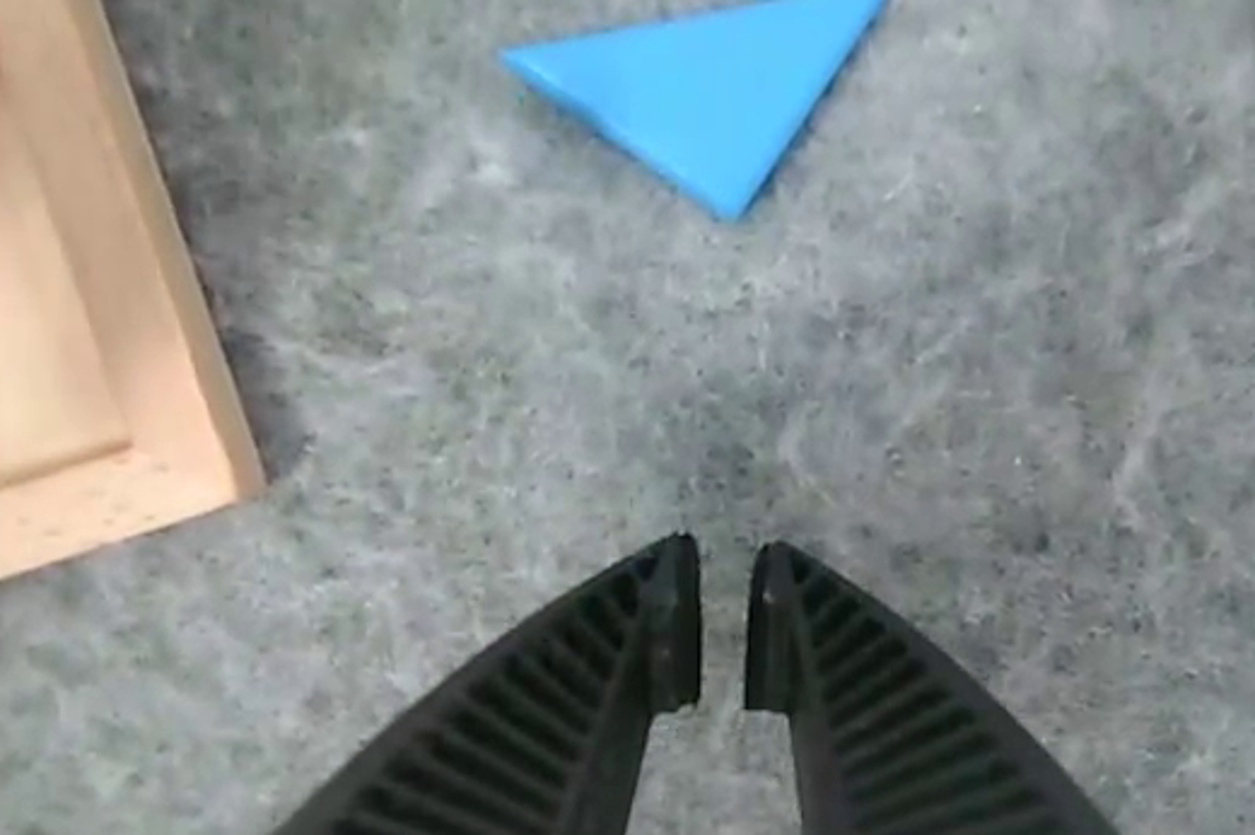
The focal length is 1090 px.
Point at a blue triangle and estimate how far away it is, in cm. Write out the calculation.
Pixel: (710, 92)
Endpoints: (694, 16), (733, 217)
Size in the image = √((733 − 694)² + (217 − 16)²) = 205 px
Physical size ≈ 2.5 cm
Depth = focal length × physical size ÷ size in the image = 1090 × 2.5 ÷ 205 = 13.3 cm
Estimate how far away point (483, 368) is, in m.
0.14
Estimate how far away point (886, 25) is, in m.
0.14
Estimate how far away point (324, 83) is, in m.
0.14
